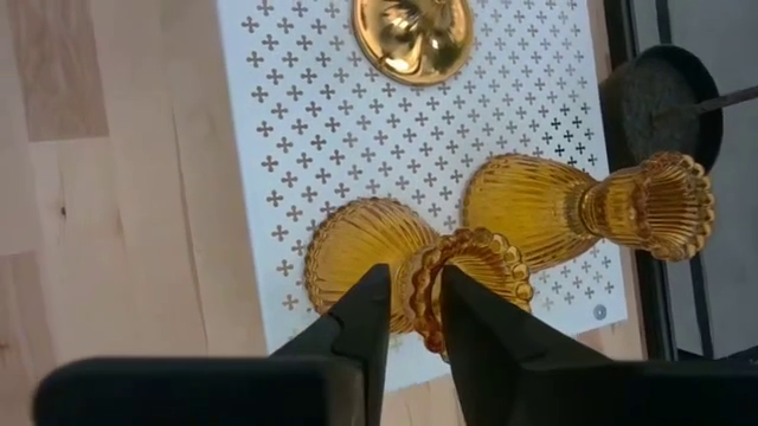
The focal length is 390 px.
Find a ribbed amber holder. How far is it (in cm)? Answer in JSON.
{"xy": [535, 200], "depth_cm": 18.5}
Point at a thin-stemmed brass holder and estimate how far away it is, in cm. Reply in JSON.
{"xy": [415, 33], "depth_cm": 19.0}
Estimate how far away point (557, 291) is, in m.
0.23
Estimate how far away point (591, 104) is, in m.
0.24
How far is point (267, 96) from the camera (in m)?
0.17
